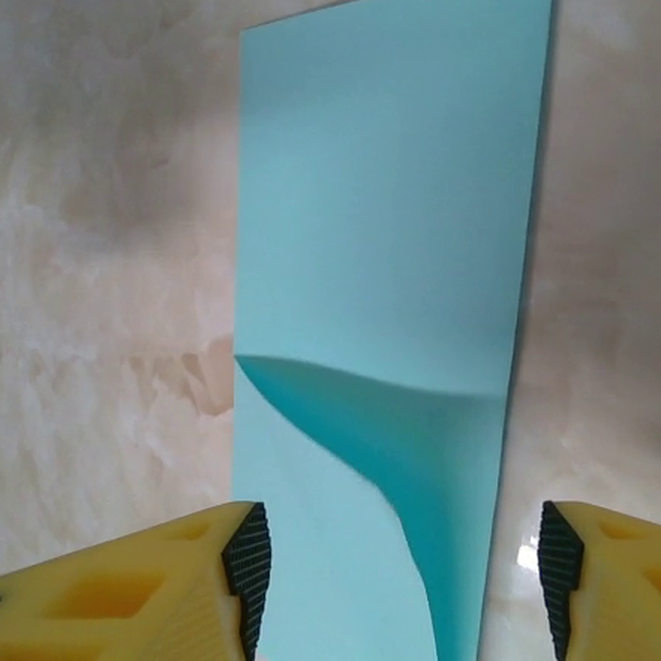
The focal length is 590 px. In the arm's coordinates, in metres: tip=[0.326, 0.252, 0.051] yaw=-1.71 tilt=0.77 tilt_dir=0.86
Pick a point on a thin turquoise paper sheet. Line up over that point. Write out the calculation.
Thin turquoise paper sheet: pixel (393, 105)
Where the gripper would land: (525, 464)
Offset right in the picture ≈ -0.033 m
Offset up in the picture ≈ 0.079 m
Picture right, in the arm's axes = (cos(yaw), sin(yaw)) = (cos(-1.71), sin(-1.71)) = (-0.139, -0.990)
Picture up, in the arm's axes = (-sin(yaw), cos(yaw)) = (0.990, -0.139)
Move = offset right · picture right + offset up · picture up = -0.033 · (-0.139, -0.990) + 0.079 · (0.990, -0.139) = (0.083, 0.022) m
Goal = tip + move = (0.326, 0.252) + (0.083, 0.022) = (0.409, 0.274) m
Distance to move = √(0.083² + 0.022²) = 0.086 m
Lined up before the move (within 0.02 m)? 0.086 ≥ 0.02, so no
